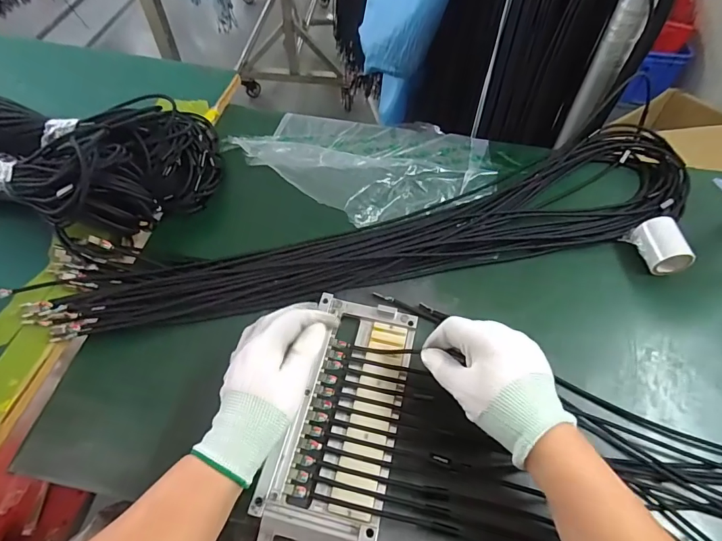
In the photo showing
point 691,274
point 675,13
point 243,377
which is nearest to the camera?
point 243,377

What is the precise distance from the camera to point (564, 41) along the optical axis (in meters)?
0.501

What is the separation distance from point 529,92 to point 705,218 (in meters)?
0.265

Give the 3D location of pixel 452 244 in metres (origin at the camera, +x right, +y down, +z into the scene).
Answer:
(0.103, -0.029, 0.484)

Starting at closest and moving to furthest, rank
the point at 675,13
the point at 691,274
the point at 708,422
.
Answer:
the point at 708,422 < the point at 691,274 < the point at 675,13

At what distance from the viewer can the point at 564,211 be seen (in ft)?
1.699

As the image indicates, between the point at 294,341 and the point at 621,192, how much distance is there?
0.443m

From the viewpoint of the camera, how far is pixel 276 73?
1.813 m

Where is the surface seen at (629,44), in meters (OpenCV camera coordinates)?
(0.295, -0.248, 0.474)

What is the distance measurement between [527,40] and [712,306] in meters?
0.389

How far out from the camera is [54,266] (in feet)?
1.421

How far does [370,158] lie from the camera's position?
556 millimetres

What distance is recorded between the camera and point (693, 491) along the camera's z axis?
1.152ft

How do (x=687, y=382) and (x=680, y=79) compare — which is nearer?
(x=687, y=382)

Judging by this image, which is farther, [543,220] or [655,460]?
[543,220]

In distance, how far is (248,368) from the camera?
0.335m

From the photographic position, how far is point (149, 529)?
0.274 m

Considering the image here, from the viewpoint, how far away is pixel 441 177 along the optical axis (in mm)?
538

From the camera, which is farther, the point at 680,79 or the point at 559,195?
the point at 680,79

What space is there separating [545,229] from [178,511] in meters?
0.452

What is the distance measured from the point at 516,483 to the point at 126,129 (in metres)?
0.501

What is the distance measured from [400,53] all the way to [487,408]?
67.4 cm

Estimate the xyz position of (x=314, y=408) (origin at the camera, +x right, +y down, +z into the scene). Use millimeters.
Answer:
(-41, 121, 380)
